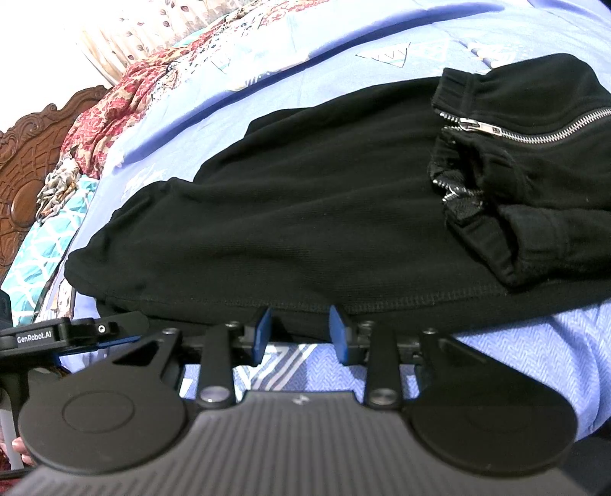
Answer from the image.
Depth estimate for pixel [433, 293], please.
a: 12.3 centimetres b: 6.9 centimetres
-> a
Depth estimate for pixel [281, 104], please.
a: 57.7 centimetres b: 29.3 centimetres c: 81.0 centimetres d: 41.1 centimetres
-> d
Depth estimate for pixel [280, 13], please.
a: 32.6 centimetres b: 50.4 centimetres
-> b
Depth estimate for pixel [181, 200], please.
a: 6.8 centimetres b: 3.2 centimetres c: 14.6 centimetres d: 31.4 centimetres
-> d
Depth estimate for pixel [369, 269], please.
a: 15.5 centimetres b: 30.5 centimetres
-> a
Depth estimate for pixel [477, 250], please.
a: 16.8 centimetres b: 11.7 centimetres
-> b
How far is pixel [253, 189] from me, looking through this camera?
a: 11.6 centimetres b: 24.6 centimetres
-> b
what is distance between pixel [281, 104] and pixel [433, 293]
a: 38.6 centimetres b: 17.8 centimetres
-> a
